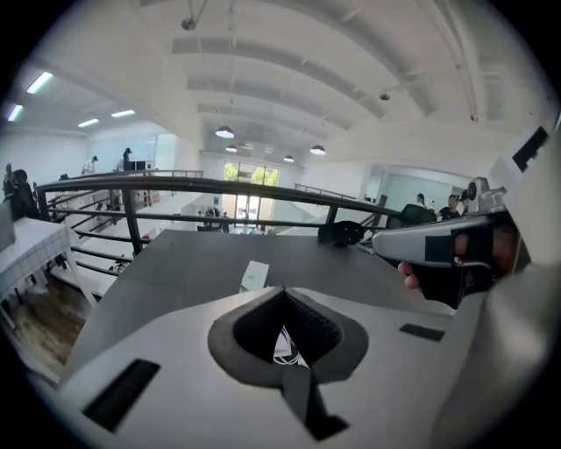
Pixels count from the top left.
extra camera distance the spot at (x=332, y=130) compared to the spot at (x=196, y=187) = 3.8 m
extra camera distance the spot at (x=387, y=153) compared to the spot at (x=172, y=274) = 2.8 m
extra camera distance the spot at (x=313, y=133) compared to the spot at (x=318, y=121) = 0.9 m
distance camera to the spot at (x=358, y=175) = 4.2 m
